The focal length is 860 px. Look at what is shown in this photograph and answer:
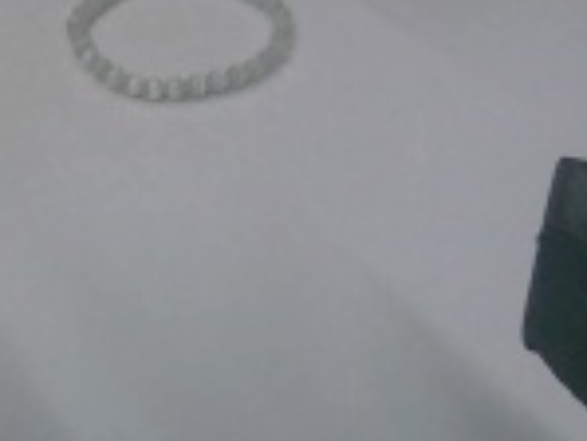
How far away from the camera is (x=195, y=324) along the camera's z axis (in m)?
0.179

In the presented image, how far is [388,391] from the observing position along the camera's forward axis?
0.175 m

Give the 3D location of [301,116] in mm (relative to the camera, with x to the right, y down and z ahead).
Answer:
(1, -27, 228)

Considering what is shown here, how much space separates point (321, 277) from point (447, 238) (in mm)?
31

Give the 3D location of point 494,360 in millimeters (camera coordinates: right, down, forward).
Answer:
(37, 27, 184)

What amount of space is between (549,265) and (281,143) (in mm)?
127

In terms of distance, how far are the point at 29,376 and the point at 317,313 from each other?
0.060m

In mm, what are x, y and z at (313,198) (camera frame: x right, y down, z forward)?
(4, -5, 207)

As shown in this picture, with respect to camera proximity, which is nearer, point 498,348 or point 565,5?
point 498,348

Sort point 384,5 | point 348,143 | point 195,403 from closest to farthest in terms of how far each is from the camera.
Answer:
point 195,403
point 348,143
point 384,5

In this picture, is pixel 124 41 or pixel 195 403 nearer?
pixel 195 403

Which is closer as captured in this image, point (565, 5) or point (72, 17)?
point (72, 17)

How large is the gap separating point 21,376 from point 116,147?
0.068m

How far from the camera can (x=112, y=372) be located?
16.9 cm

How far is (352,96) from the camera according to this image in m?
0.235

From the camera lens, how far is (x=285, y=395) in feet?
0.561

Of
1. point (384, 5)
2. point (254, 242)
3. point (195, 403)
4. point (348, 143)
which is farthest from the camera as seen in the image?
point (384, 5)

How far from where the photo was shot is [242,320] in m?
0.181

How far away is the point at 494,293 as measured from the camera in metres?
0.195

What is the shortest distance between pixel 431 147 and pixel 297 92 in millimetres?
37

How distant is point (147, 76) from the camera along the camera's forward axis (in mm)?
232

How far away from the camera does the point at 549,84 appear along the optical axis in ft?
0.807
